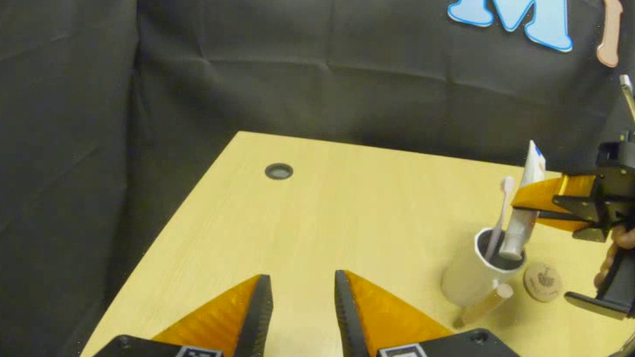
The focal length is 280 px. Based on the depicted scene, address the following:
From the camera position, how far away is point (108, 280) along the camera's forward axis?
696 millimetres

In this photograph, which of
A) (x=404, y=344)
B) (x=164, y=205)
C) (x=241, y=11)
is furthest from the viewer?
(x=164, y=205)

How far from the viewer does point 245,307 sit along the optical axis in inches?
4.47

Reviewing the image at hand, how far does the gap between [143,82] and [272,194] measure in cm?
59.1

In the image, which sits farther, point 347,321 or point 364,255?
point 364,255

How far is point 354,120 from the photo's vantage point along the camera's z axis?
697mm

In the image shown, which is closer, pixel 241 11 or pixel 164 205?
pixel 241 11

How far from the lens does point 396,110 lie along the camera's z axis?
2.202 ft

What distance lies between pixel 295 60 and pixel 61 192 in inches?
29.25

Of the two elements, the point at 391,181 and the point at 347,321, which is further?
the point at 391,181

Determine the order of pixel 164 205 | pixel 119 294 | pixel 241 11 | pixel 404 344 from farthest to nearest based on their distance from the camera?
pixel 164 205 > pixel 241 11 > pixel 119 294 > pixel 404 344

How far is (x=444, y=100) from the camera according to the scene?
0.640 m

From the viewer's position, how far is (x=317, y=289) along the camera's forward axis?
1.225 ft

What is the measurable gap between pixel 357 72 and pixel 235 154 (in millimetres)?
378

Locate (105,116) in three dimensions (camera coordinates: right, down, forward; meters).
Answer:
(-0.603, -0.190, 0.607)

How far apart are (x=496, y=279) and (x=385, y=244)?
0.207 metres

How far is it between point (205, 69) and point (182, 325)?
737 mm

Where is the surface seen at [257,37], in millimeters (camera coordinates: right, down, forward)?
(-145, -398, 600)

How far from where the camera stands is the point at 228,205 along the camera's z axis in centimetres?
50.5

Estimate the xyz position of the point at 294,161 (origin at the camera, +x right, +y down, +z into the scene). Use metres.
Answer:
(-0.053, -0.046, 0.651)

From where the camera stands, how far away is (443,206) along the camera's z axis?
544 mm

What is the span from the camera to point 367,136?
71.8 cm

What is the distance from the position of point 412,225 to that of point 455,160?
33.6cm
